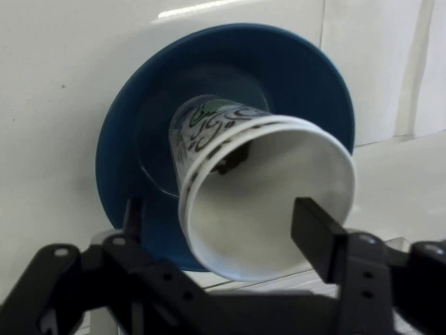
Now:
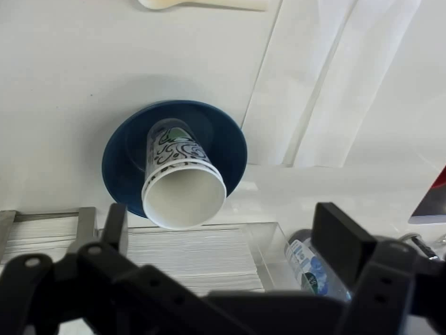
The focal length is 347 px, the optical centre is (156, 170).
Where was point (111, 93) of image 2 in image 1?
[93, 74]
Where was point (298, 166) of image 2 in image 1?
[422, 135]
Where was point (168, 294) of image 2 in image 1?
on the gripper
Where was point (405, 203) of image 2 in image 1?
out of view
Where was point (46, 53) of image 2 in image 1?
out of view
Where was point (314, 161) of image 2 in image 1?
[445, 121]
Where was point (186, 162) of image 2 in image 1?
[255, 126]
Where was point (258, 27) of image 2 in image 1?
out of view
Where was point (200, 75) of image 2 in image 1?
[230, 9]
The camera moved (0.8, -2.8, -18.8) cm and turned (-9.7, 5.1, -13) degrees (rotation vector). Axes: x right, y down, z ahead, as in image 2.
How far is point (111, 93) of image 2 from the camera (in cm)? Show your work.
In image 1: (93, 74)
Lens distortion: small
Without the rotation = (93, 74) rotated by (9.7, -5.1, 13) degrees = (88, -12)
Shift in y = -12 - 93 = -105 px
Pixels from centre = -12 - 170 = -182 px
Depth = (focal length * move down - pixels from centre * move ahead) / shift = (347 * (-2.8) - (-182) * (-18.8)) / (-105) = (-971.6 - 3421.6) / (-105) = -4393.2 / (-105) = 41.8 cm
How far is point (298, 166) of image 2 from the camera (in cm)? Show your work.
In image 1: (422, 135)
Lens distortion: small
Without the rotation = (422, 135) rotated by (9.7, -5.1, 13) degrees = (387, 134)
Shift in x = 387 - 298 = 89 px
Pixels from centre = 387 - 156 = 231 px
Depth = (focal length * move right - pixels from centre * move ahead) / shift = (347 * 0.8 - 231 * (-18.8)) / 89 = (277.6 - (-4342.8)) / 89 = 4620.4 / 89 = 51.9 cm
